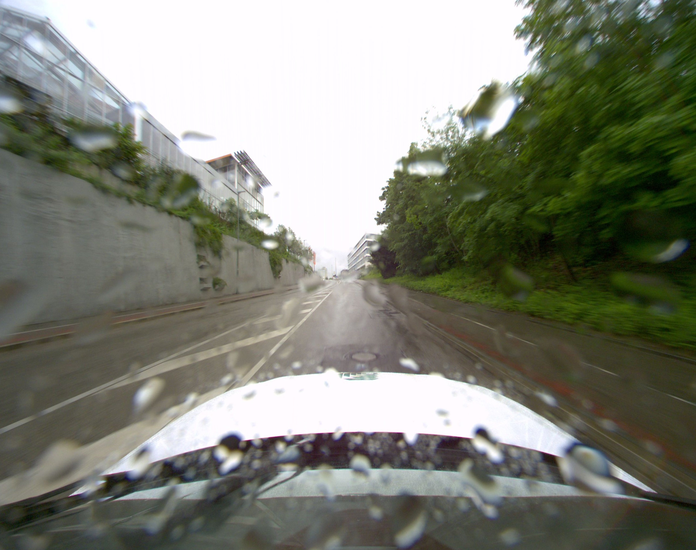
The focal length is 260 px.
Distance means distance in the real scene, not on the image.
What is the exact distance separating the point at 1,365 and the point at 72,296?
18.4 ft

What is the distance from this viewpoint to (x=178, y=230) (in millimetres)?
14760

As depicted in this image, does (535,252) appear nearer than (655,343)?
No

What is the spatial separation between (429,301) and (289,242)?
36.5 meters

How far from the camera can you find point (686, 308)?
4.63 m

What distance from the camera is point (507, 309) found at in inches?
343

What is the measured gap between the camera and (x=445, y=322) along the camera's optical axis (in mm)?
7329

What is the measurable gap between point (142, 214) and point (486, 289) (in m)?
16.8

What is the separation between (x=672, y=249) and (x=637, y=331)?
12.8ft

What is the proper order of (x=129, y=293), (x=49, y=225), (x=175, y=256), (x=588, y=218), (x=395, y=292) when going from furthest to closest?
1. (x=395, y=292)
2. (x=175, y=256)
3. (x=129, y=293)
4. (x=49, y=225)
5. (x=588, y=218)

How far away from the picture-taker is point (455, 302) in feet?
38.3

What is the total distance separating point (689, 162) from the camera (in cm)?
387

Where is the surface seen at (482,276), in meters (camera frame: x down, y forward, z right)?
(0.15, 14.80, 7.39)

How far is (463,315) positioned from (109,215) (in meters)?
14.3

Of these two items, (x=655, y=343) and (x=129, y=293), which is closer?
(x=655, y=343)

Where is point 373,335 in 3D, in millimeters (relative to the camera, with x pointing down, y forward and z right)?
(1554, 6584, 532)

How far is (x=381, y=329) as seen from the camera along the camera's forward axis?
23.8ft

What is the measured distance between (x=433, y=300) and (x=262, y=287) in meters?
18.6

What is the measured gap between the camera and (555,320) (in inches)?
259

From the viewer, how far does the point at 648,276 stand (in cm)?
713

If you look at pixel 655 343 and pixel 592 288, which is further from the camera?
pixel 592 288

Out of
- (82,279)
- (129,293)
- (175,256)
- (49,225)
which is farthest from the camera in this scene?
(175,256)

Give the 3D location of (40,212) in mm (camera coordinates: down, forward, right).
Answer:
(-1928, 8404, -10088)
